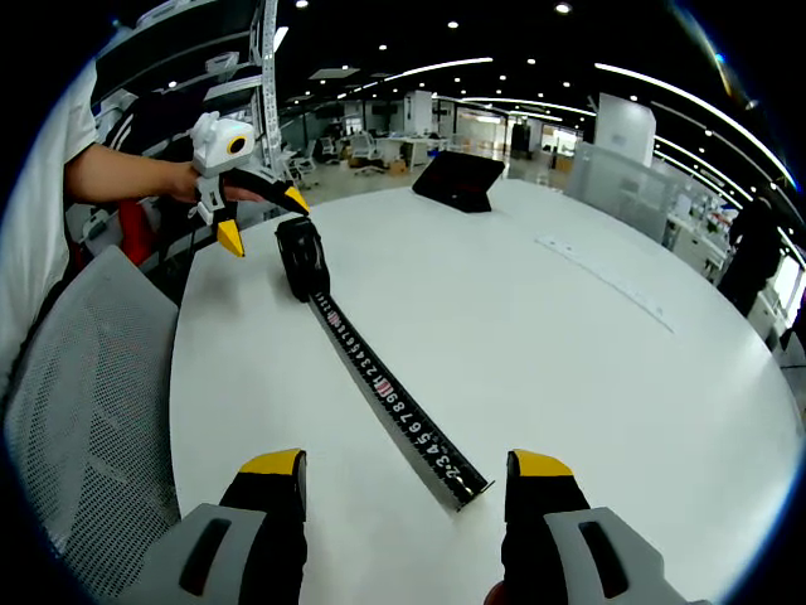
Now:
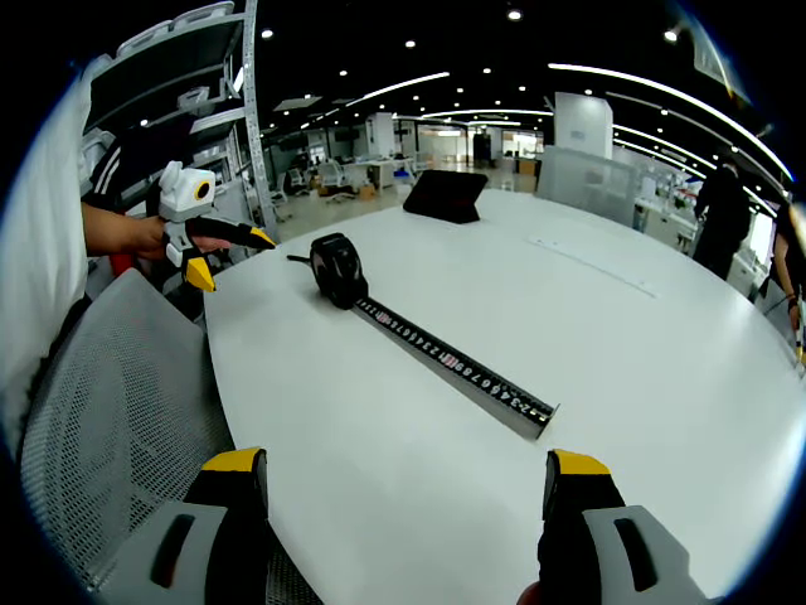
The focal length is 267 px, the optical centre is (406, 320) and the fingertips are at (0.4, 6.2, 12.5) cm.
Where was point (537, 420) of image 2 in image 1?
[463, 491]
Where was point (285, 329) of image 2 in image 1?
[244, 316]
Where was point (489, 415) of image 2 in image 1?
[410, 467]
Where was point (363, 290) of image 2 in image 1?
[324, 282]
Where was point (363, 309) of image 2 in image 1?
[318, 304]
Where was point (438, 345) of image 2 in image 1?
[377, 366]
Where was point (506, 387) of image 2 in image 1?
[438, 439]
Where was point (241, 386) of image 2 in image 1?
[190, 374]
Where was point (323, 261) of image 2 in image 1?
[283, 247]
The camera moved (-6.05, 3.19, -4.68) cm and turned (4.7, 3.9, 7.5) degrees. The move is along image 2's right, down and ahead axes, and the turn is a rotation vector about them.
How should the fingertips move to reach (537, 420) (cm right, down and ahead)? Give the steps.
Same point in image 1: (463, 491)
Lens distortion: too large to triangulate
Depth ≈ 17.1 cm
Right of the camera ≈ 9.8 cm
Down from the camera ≈ 7.4 cm
From the fingertips = (right, down, depth) - fingertips = (9.8, 7.4, 17.1) - (0.4, 6.2, 12.5) = (9.4, 1.2, 4.6) cm
Between the fingers? no
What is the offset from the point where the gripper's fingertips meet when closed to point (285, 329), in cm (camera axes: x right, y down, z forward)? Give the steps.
Same point in image 1: (244, 316)
Lens distortion: too large to triangulate
Depth ≈ 30.2 cm
Right of the camera ≈ -14.7 cm
Down from the camera ≈ 1.1 cm
From the fingertips = (right, down, depth) - fingertips = (-14.7, 1.1, 30.2) - (0.4, 6.2, 12.5) = (-15.1, -5.1, 17.7) cm
Between the fingers? no
